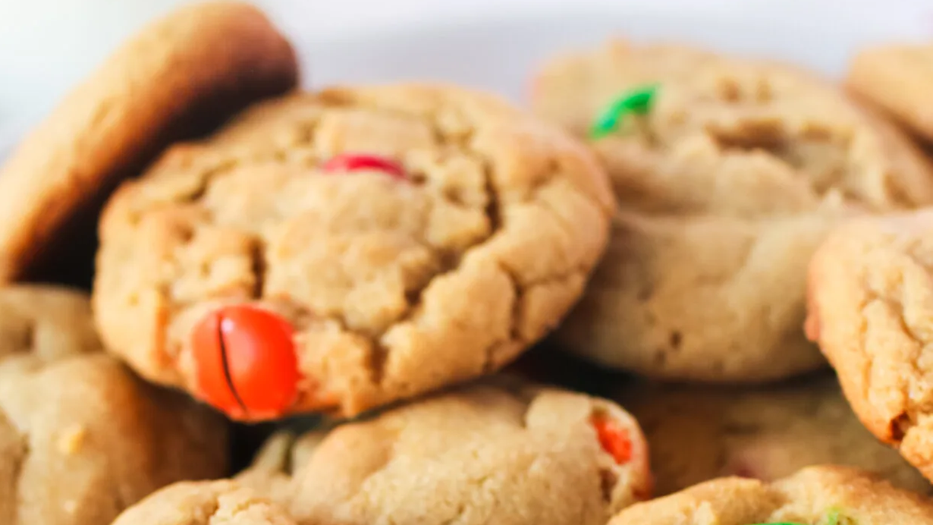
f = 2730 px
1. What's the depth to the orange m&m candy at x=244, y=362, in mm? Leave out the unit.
313
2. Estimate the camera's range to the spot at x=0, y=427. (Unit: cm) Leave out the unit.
33.0
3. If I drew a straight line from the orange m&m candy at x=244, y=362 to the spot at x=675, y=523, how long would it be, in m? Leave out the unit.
0.054
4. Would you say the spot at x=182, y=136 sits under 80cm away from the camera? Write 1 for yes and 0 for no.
1
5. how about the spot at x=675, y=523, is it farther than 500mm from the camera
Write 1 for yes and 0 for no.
0
